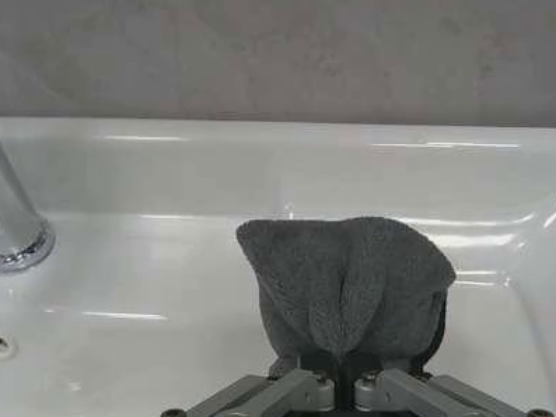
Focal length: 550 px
[request] How far is pixel (46, 283) from where the picture was taken, in mm?
[reply] 375
[request] What's the spatial distance between pixel (111, 59) and pixel (293, 100), in mm?
[reply] 121
[request] Pixel (111, 59): less than 100 millimeters from camera?
[reply] No
[request] Estimate how far from the lens pixel (539, 104) is. In mm, please.
[reply] 367
[request] Work out how far pixel (293, 100) is from the camera's viewpoint. In mm, please.
[reply] 377
[request] Find the distance between pixel (233, 18) and the camera. In mm, please.
[reply] 344
[request] How far off is pixel (233, 18) from pixel (539, 104), in mm?
[reply] 212
